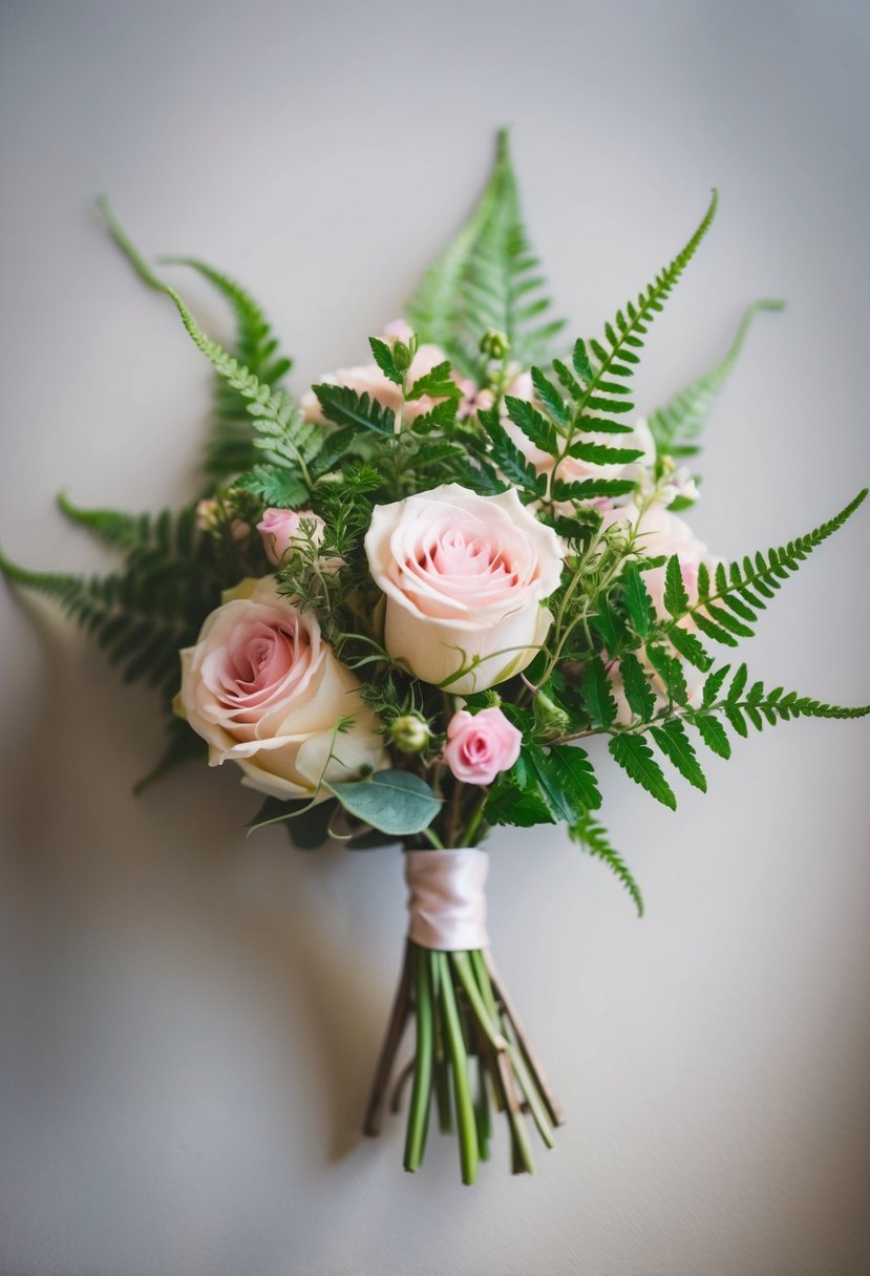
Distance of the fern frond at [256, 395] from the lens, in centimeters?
35.5 cm or so.
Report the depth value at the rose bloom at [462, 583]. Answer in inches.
Roughly 12.7 in from the viewpoint.
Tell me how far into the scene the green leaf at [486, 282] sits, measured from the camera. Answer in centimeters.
The camera is 44.4 cm from the green leaf at [486, 282].
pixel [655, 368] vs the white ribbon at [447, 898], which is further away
I think pixel [655, 368].
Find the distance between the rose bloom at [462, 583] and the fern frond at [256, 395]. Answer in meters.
Straight line: 0.095 m.
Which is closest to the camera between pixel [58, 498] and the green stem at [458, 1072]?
The green stem at [458, 1072].
